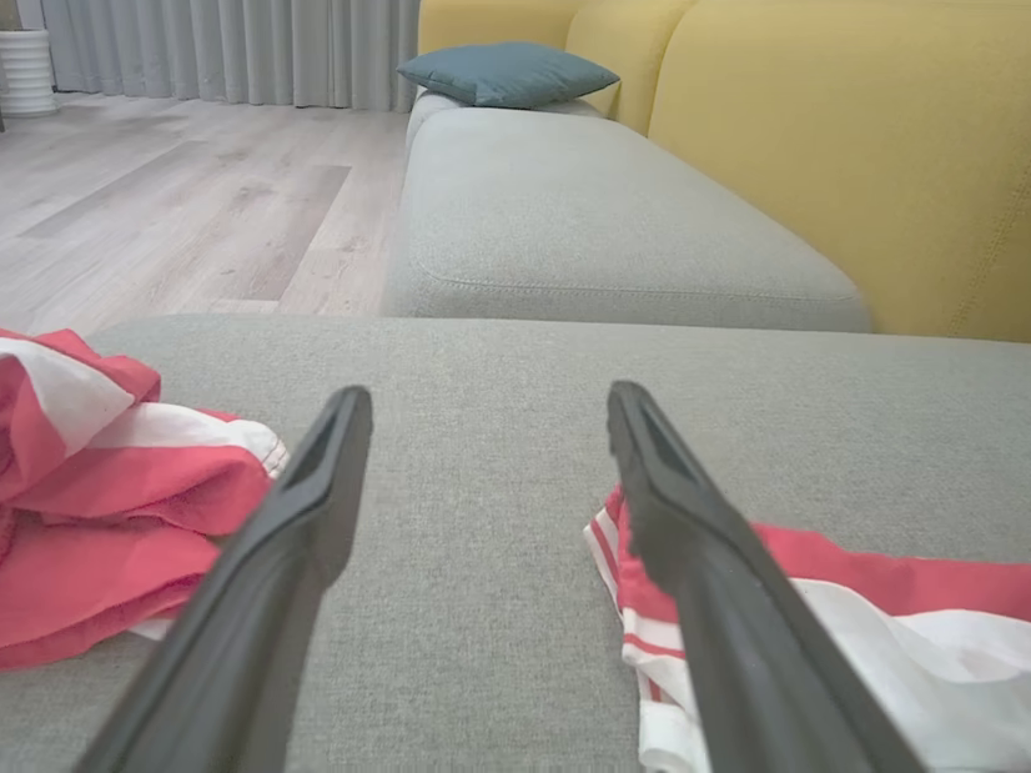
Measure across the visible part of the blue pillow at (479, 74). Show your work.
Physical size ≈ 63.1 cm
Edge pixels: (401, 74), (614, 74)
Size in pixels = 614 - 401 = 213 px
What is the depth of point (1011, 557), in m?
0.28
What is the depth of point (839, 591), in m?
0.21
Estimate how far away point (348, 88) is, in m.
3.56
